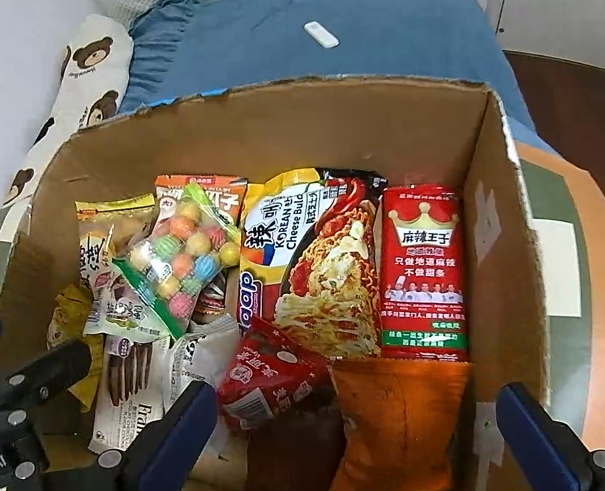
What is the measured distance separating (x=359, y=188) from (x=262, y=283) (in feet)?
0.28

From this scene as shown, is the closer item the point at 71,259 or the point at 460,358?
the point at 460,358

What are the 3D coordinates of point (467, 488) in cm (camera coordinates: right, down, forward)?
(8.2, 12.6, 13.4)

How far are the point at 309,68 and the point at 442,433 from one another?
889mm

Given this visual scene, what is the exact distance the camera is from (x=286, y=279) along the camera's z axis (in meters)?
0.20

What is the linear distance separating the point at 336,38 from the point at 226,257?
87.5 centimetres

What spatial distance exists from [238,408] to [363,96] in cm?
18.2

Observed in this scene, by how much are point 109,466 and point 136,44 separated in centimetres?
142.3

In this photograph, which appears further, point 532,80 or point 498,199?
point 532,80

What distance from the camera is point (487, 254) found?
6.69 inches

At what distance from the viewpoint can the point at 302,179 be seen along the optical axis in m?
0.25

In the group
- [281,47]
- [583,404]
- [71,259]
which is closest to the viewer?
[583,404]

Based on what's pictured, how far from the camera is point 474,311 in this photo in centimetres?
18.3

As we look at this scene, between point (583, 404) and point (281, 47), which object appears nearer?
point (583, 404)

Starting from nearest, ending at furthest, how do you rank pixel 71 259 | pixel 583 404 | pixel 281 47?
pixel 583 404 < pixel 71 259 < pixel 281 47

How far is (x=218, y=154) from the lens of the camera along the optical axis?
9.82 inches

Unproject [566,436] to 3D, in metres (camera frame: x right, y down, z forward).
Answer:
(0.066, 0.048, 0.060)

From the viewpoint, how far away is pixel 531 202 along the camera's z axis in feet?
0.71

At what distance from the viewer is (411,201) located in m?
0.23

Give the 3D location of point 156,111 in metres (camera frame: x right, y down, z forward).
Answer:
(-0.102, -0.093, 0.214)

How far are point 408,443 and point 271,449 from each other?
7.9cm

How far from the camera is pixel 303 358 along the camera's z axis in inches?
6.79

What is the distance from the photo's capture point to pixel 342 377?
0.509 feet
